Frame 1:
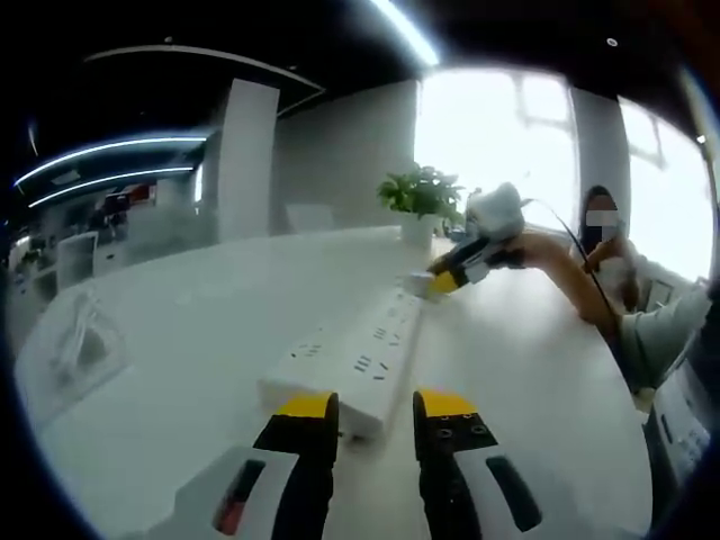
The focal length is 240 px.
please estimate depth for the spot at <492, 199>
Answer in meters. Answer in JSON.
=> {"result_m": 0.279}
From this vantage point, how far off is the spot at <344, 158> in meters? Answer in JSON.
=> {"result_m": 2.540}
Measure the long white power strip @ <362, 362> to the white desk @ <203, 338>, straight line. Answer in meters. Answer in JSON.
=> {"result_m": 0.185}
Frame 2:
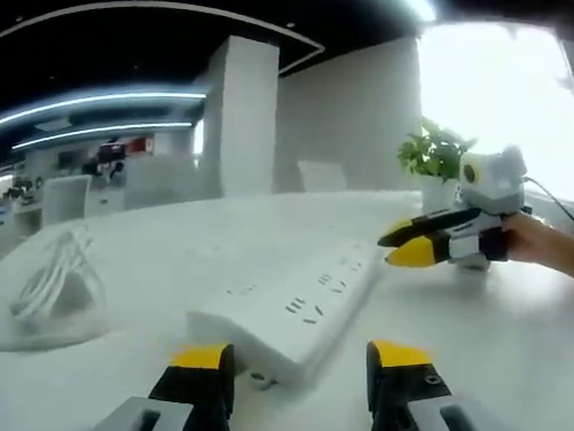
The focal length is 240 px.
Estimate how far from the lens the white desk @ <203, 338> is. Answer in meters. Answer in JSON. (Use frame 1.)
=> {"result_m": 0.210}
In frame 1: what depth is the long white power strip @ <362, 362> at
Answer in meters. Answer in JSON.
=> {"result_m": 0.163}
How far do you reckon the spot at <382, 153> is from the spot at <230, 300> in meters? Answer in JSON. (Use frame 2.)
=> {"result_m": 2.550}
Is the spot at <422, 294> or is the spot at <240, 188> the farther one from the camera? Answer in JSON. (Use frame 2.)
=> {"result": "spot at <240, 188>"}
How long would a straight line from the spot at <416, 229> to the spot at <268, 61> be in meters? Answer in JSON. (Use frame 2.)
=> {"result_m": 3.028}
